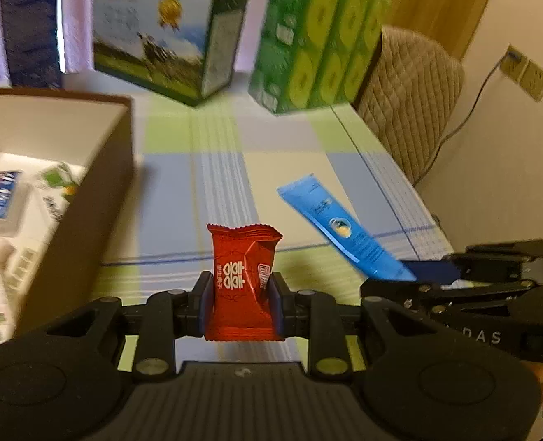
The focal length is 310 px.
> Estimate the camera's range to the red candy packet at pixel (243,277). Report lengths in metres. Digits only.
0.141
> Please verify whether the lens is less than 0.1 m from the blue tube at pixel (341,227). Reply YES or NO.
NO
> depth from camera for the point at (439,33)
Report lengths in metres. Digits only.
0.667
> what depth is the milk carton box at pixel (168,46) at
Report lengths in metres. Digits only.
0.422
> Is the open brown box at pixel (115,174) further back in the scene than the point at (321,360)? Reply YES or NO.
YES
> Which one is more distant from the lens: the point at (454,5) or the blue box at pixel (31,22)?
point at (454,5)
